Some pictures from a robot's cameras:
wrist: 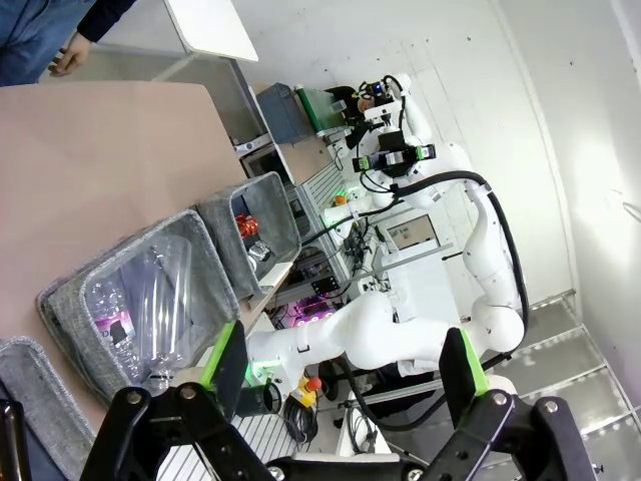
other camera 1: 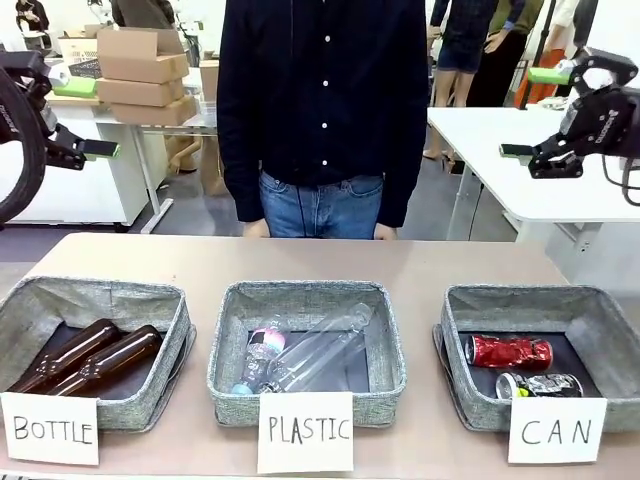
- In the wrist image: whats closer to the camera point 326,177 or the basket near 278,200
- the basket near 278,200
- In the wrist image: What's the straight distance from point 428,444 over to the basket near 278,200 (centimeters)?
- roughly 249 cm
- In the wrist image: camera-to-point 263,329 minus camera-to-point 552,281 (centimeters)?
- roughly -225 cm
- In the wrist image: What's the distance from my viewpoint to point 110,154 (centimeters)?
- roughly 55 cm
